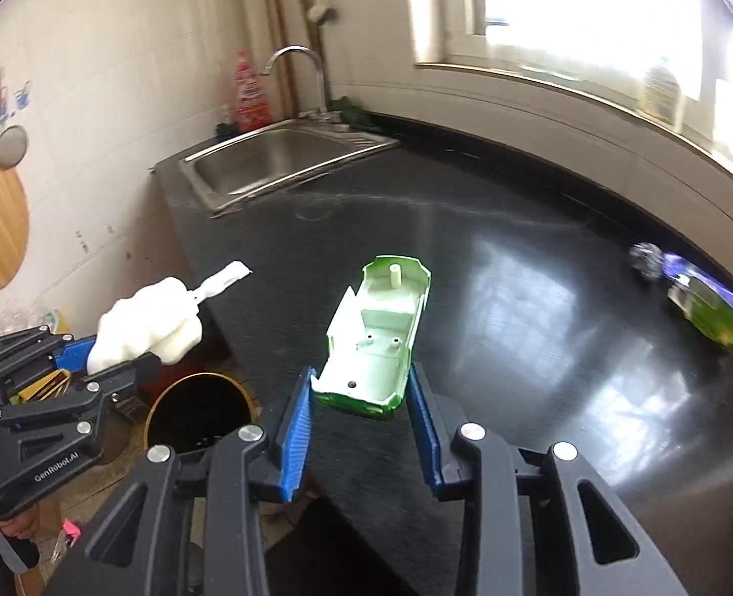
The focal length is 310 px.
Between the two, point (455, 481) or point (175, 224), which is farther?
point (175, 224)

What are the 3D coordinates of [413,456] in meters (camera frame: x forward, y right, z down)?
(0.183, 0.031, 0.103)

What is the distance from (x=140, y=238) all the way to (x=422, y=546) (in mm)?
1205

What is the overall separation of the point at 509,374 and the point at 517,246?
169 mm

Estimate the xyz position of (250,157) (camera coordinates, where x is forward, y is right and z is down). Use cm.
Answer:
(80.9, -34.2, -41.6)

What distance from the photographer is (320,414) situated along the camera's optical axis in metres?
0.209

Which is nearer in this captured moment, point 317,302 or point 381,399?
point 381,399

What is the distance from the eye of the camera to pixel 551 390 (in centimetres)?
20.2

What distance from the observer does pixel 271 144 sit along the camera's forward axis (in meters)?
0.813

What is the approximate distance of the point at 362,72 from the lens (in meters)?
0.626

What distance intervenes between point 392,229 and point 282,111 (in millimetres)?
839

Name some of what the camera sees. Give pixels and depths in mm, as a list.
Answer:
- green plastic toy-car shell [375, 335]: 130 mm
- black desk [512, 321]: 252 mm
- round black bin [198, 412]: 580 mm

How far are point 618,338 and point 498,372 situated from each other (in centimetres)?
14.0

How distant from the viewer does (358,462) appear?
0.183 metres

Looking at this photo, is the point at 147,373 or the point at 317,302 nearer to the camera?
the point at 147,373

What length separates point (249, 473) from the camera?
64 millimetres

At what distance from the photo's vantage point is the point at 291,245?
0.353 m

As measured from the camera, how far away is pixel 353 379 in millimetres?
115
